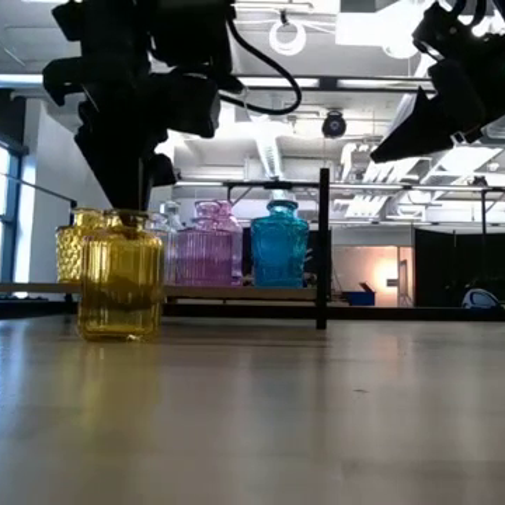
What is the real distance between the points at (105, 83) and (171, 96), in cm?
8.0
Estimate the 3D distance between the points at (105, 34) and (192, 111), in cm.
10.0
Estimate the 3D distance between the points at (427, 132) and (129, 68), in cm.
25.2
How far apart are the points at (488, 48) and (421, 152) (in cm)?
9.8
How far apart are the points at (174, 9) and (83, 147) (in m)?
0.149
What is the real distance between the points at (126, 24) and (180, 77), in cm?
7.2
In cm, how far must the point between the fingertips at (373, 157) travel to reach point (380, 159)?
1.0
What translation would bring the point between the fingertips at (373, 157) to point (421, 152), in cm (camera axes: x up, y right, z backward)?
-0.1, 3.9, 2.9
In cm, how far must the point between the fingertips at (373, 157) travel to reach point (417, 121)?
5.4
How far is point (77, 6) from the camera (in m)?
0.401
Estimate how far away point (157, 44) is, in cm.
41.1
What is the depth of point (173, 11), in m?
0.398
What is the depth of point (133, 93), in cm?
32.0
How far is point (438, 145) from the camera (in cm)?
40.6
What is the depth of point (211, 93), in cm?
38.7
